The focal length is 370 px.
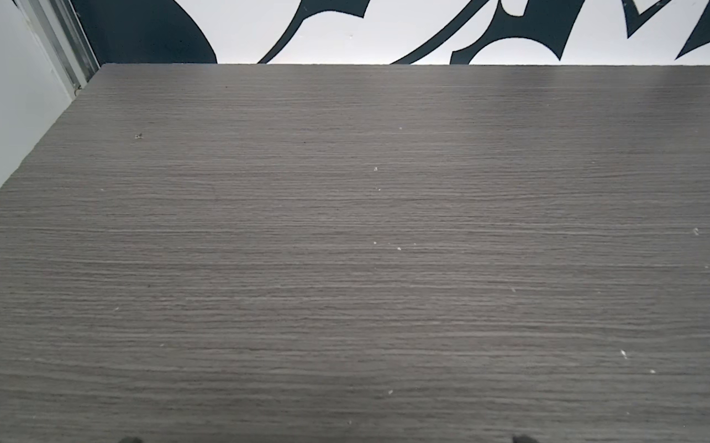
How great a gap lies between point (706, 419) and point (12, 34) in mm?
572

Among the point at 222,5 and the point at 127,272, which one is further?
the point at 222,5

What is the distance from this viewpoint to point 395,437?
0.158 meters

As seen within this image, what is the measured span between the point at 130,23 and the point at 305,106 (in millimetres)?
235

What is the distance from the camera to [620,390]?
179 mm

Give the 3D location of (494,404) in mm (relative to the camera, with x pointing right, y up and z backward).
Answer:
(63, -79, -171)

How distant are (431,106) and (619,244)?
179 millimetres

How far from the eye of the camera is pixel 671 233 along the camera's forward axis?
0.251 meters

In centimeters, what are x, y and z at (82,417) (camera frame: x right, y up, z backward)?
(-12.5, -8.4, -15.3)

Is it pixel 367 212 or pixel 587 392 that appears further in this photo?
pixel 367 212

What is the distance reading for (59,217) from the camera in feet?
0.777

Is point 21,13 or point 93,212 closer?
point 93,212

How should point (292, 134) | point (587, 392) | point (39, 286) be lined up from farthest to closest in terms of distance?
1. point (292, 134)
2. point (39, 286)
3. point (587, 392)

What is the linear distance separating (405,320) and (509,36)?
0.356 meters

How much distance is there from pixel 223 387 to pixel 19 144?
1.150 feet

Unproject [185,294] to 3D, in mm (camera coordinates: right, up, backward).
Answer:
(-97, -39, -201)

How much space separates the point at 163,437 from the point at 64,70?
418 millimetres

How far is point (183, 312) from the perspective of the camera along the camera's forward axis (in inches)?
7.58

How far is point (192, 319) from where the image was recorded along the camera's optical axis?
0.624 feet

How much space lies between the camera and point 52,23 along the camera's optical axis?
14.53 inches

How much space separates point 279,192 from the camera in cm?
26.3

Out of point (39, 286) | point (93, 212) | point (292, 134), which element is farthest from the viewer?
point (292, 134)

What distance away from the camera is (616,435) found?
16.5 centimetres
